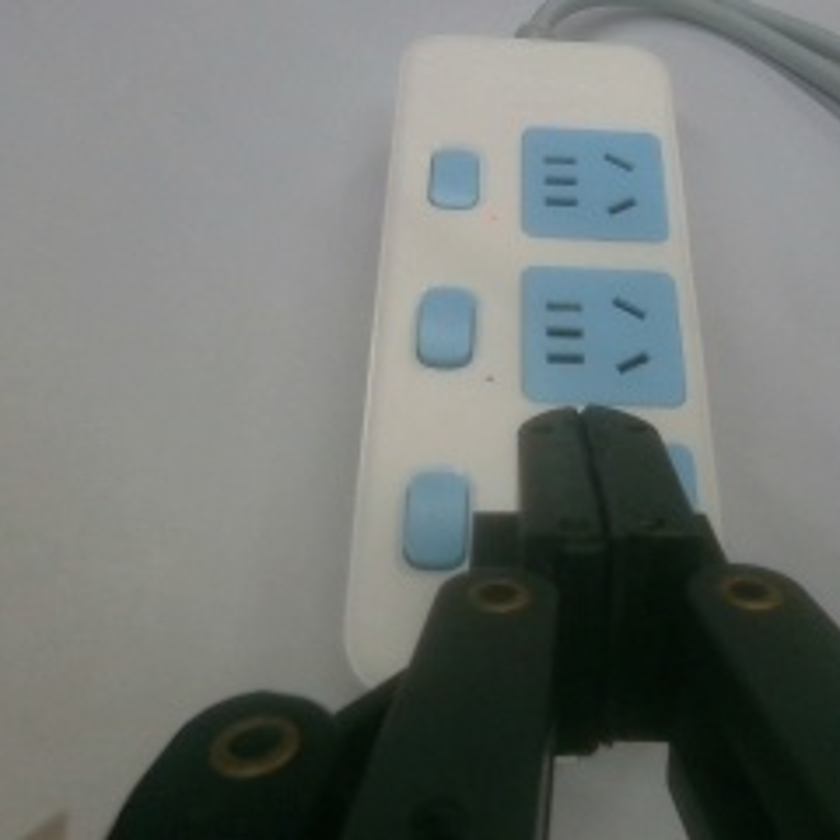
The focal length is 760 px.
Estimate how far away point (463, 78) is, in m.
0.196
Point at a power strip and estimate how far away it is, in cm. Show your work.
Pixel: (537, 320)
Endpoints: (374, 356), (702, 377)
Apparent size = √((702 - 374)² + (377 - 356)²) = 329 px
True size ≈ 7.0 cm
Depth = focal length × true size / apparent size = 760 × 7.0 / 329 = 16.2 cm
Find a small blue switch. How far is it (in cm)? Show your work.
Pixel: (435, 523)
Endpoints: (435, 470), (435, 568)
Apparent size = 568 - 470 = 98 px
True size ≈ 1.9 cm
Depth = focal length × true size / apparent size = 760 × 1.9 / 98 = 14.7 cm
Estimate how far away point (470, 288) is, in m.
0.167
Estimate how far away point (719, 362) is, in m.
0.199
